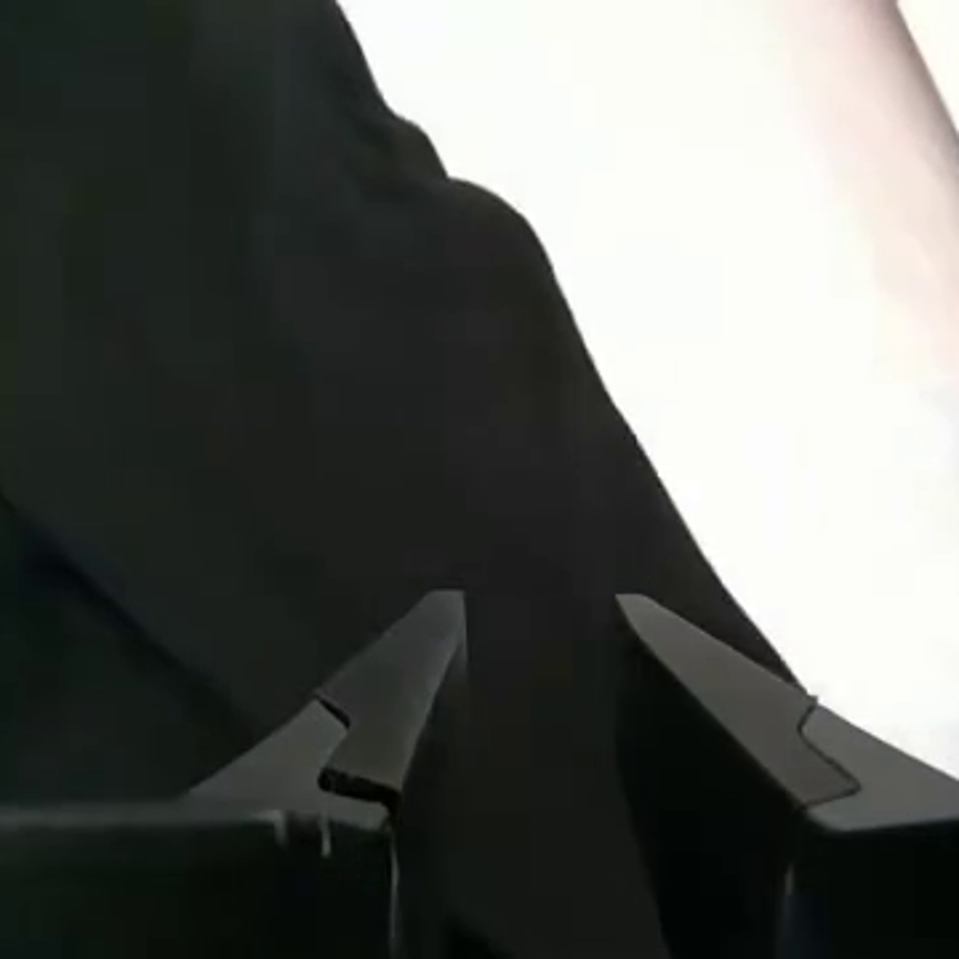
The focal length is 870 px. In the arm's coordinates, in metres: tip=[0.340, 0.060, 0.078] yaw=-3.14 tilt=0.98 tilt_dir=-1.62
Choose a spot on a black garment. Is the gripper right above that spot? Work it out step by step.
Black garment: at (99, 387)
Where the gripper would land: (471, 780)
Error right in the picture ≈ -0.087 m
Error up in the picture ≈ 0.085 m
Picture right, in the arm's axes = (cos(yaw), sin(yaw)) = (cos(-3.14), sin(-3.14)) = (-1.000, -0.002)
Picture up, in the arm's axes = (-sin(yaw), cos(yaw)) = (0.002, -1.000)
Move = error right * picture right + error up * picture up = -0.087 * (-1.000, -0.002) + 0.085 * (0.002, -1.000) = (0.087, -0.085) m
New position = tip + move = (0.340, 0.060) + (0.087, -0.085) = (0.427, -0.025) m
Distance to move = sqrt(0.087^2 + (-0.085)^2) = 0.122 m
Lined up (within 0.02 m)? 0.122 >= 0.02, so no
